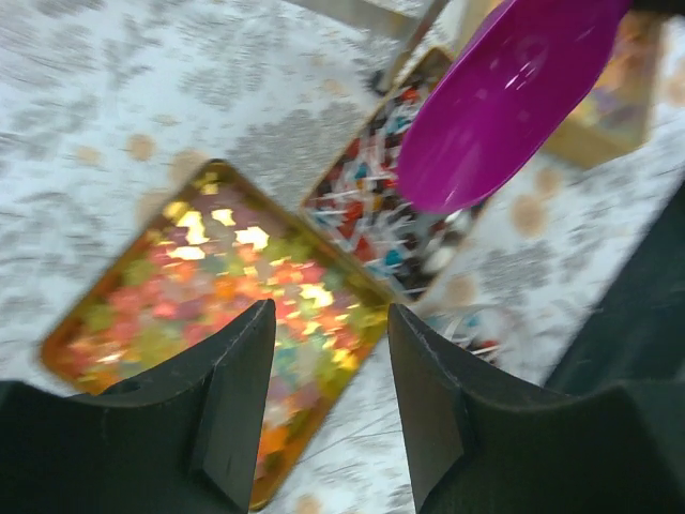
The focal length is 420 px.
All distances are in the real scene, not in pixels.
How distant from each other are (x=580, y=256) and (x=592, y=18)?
27.8 cm

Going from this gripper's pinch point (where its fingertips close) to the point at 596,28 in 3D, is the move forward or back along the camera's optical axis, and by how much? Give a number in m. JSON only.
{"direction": "forward", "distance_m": 0.037}

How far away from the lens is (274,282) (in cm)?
32.1

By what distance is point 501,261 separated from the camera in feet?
1.265

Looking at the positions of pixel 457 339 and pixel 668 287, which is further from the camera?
pixel 668 287

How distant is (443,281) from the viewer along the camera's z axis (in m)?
0.369

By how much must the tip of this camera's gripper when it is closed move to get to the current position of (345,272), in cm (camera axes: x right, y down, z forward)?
(1.0, -0.9, 18.6)

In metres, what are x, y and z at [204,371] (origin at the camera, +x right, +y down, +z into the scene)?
(-0.026, 0.022, 0.084)

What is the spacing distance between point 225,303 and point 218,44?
214mm

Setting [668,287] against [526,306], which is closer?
[526,306]

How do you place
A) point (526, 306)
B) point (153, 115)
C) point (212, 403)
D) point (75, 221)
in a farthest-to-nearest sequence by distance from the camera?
point (526, 306) > point (153, 115) > point (75, 221) > point (212, 403)

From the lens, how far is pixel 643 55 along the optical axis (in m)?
0.418

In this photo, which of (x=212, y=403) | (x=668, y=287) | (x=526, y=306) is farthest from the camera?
(x=668, y=287)

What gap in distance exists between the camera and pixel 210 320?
0.307 m

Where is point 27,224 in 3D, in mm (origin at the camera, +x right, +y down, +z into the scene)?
(-218, -26, 295)

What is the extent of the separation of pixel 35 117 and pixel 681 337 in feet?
2.025

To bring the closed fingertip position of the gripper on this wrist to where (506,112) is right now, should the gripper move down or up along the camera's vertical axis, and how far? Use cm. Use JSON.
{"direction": "up", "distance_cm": 8.8}

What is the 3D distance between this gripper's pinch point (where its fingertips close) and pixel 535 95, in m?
0.145

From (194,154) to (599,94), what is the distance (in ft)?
1.323

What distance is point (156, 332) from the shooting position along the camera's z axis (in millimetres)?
297

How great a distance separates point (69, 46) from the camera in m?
0.315

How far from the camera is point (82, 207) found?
30.5 centimetres

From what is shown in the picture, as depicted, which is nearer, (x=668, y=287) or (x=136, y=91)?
(x=136, y=91)

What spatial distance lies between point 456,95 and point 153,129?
9.39 inches

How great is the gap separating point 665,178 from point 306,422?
1.490 feet

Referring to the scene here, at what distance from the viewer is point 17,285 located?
0.946ft

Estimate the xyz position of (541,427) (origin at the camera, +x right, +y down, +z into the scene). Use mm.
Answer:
(22, 18, 44)
